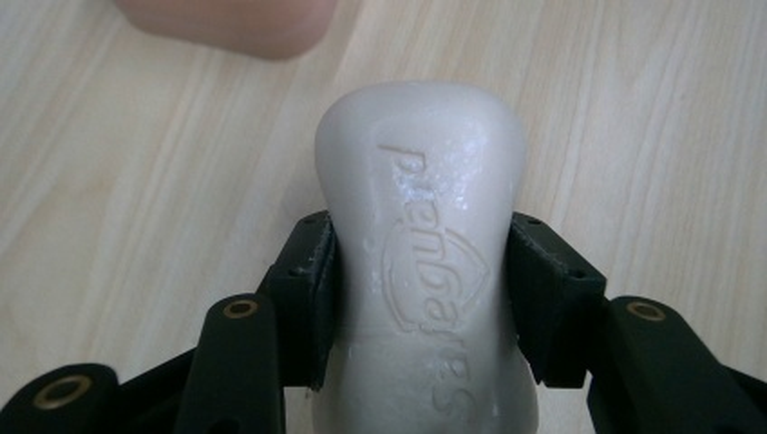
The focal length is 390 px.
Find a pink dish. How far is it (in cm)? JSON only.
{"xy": [225, 24], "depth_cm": 13.5}
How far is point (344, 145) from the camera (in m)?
0.078
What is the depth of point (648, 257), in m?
0.132
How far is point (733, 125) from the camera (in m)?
0.140
